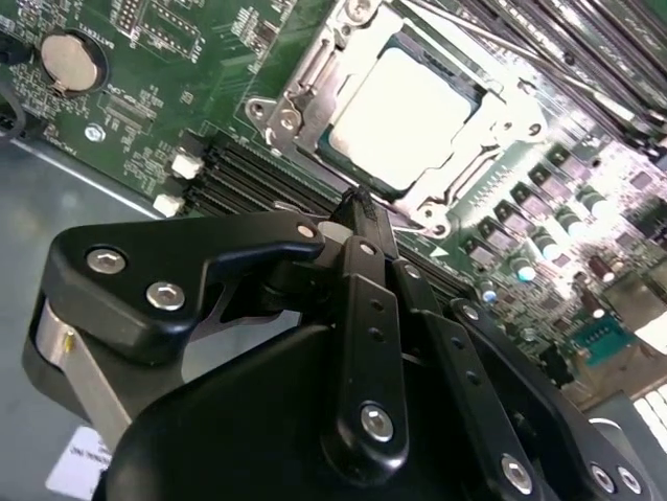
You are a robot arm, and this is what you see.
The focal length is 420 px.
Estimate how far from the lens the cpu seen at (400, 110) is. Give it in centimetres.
15.4 cm
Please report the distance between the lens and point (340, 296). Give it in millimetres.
99 mm
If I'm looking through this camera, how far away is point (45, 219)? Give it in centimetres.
18.0 cm
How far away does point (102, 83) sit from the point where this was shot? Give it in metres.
0.159 m
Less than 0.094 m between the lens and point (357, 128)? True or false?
False
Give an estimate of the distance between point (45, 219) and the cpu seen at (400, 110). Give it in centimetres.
15.9 cm
